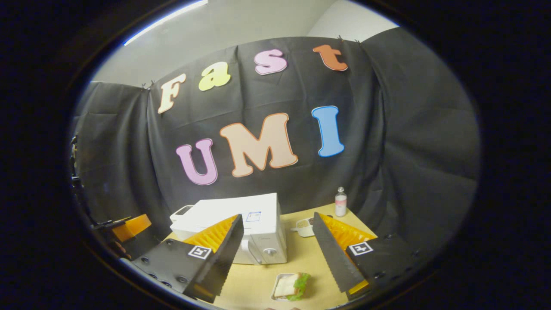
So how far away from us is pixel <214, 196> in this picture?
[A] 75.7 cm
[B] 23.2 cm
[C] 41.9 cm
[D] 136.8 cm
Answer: [A]
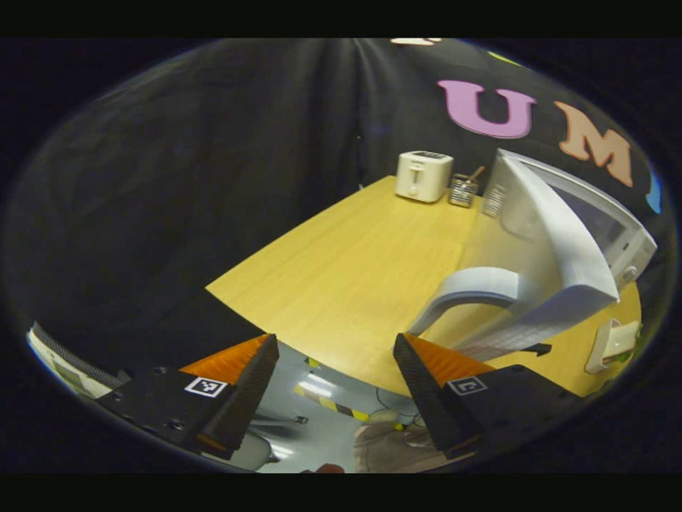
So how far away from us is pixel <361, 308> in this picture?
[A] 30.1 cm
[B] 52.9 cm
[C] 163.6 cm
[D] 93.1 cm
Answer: [A]
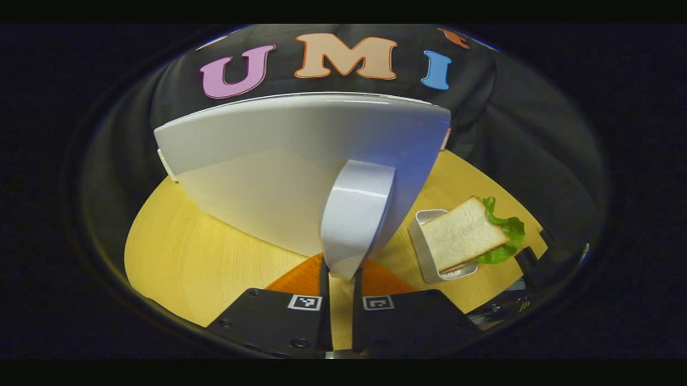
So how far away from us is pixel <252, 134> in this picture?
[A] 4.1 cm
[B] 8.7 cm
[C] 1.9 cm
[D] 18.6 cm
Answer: [B]
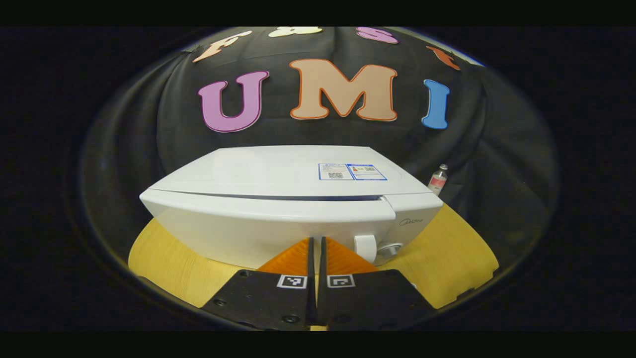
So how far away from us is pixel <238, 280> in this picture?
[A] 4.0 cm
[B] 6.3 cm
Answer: [B]
